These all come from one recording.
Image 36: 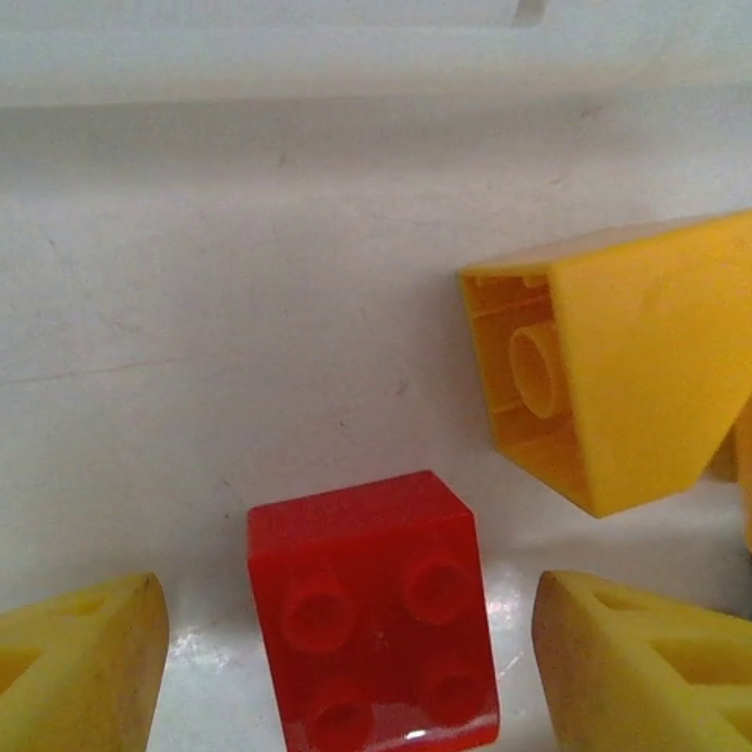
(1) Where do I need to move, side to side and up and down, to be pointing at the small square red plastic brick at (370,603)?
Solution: 0.1 inches right / 0.3 inches up
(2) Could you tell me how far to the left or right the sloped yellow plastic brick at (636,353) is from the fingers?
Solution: 1.3 inches right
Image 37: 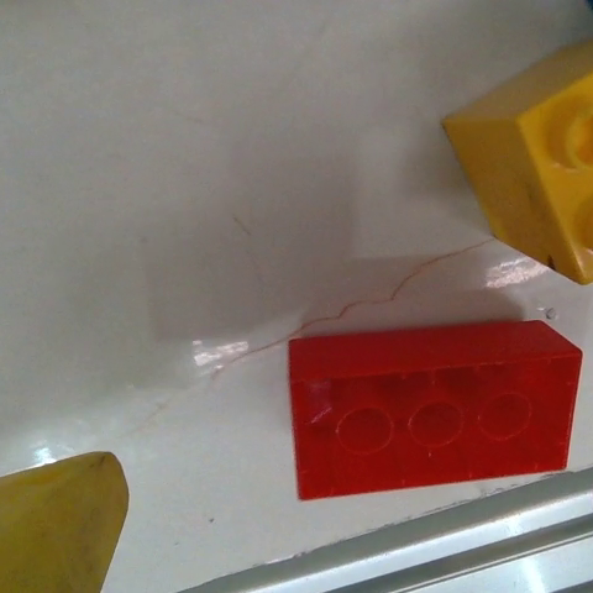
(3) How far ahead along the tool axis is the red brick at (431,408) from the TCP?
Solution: around 0.7 inches
